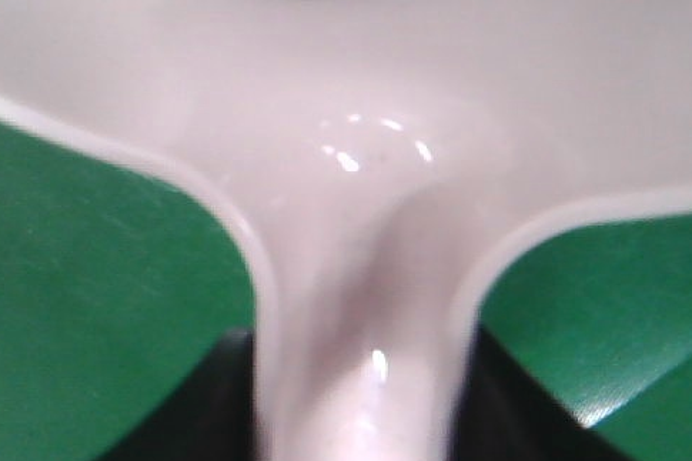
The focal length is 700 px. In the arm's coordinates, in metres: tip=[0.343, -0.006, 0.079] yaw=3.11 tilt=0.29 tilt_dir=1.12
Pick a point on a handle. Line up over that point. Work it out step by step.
Handle: pixel (355, 414)
Where the gripper would land: (350, 372)
Gap right in the image: about 0.003 m
Gap up in the image: about 0.007 m (as if seen from straight overhead; perspective puts the point's pixel below the landing spot)
Image right, in the arm's axes = (cos(yaw), sin(yaw)) = (cos(3.11), sin(3.11)) = (-1.000, 0.032)
Image up, in the arm's axes = (-sin(yaw), cos(yaw)) = (-0.032, -1.000)
Move = gap right * image right + gap up * image up = 0.003 * (-1.000, 0.032) + 0.007 * (-0.032, -1.000) = (-0.003, -0.007) m
Goal = tip + move = (0.343, -0.006) + (-0.003, -0.007) = (0.340, -0.013) m
Length of the move = sqrt((-0.003)^2 + (-0.007)^2) = 0.008 m
Already lined up (within 0.02 m)? 0.008 < 0.02, so yes
